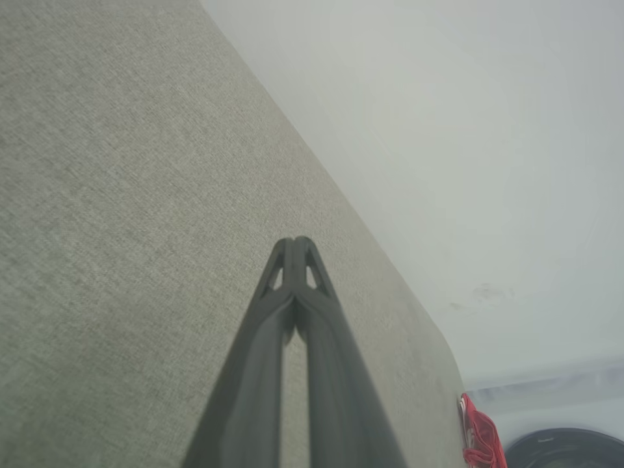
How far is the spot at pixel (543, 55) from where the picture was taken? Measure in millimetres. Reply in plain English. It's roughly 504 millimeters from the lens.
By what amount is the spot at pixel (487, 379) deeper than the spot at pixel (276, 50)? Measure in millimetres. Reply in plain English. About 601 millimeters further away.
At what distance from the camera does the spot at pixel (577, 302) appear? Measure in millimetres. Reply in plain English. I'd say 843 millimeters.
